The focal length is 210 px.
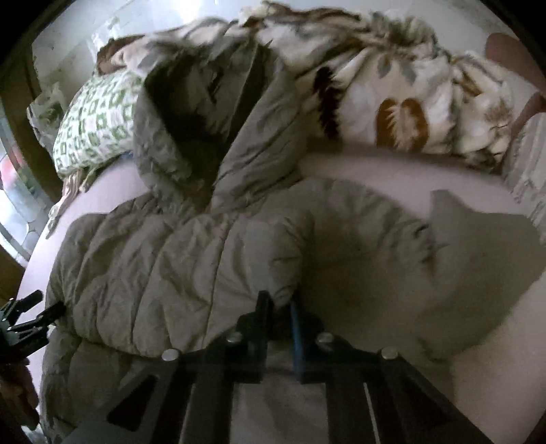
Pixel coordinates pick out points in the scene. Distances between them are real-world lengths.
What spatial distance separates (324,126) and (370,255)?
10.48 inches

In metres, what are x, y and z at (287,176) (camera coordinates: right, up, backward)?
(0.014, 0.086, -0.277)

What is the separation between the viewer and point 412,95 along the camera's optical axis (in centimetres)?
26.1

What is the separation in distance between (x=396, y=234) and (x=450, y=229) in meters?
0.07

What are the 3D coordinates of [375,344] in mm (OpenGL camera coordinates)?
(83, -88, -146)

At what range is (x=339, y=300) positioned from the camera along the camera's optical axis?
17.6cm

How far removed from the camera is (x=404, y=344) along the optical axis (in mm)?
138

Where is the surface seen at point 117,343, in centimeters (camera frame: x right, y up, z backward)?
(-15.9, -10.4, -14.5)

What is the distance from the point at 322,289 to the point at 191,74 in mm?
371

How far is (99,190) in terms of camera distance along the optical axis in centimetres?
37.6

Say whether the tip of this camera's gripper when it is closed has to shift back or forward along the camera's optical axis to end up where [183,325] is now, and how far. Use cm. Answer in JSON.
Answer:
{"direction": "forward", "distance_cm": 2.7}

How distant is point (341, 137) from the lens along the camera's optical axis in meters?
0.35

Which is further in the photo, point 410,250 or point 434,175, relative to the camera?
point 434,175

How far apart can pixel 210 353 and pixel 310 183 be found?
0.799ft

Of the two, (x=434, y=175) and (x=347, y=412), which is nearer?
(x=347, y=412)

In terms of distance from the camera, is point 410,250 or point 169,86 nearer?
point 410,250

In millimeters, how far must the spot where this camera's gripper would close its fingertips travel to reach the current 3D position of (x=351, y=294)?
84

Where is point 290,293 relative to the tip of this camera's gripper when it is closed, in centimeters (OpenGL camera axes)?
(0.7, 0.7, 1.5)

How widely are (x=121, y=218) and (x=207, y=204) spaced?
157mm

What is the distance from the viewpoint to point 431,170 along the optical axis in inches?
12.89

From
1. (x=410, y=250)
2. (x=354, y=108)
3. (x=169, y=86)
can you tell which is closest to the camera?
(x=410, y=250)

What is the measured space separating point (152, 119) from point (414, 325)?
15.85 inches

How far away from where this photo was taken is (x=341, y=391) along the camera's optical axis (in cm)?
5.0

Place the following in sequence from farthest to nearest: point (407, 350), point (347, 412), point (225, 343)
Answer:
1. point (407, 350)
2. point (225, 343)
3. point (347, 412)

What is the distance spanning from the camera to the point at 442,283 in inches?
5.63

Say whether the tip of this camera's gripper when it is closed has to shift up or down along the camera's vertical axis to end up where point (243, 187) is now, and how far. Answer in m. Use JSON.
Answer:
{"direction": "up", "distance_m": 0.103}

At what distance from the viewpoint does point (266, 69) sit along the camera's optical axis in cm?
22.0
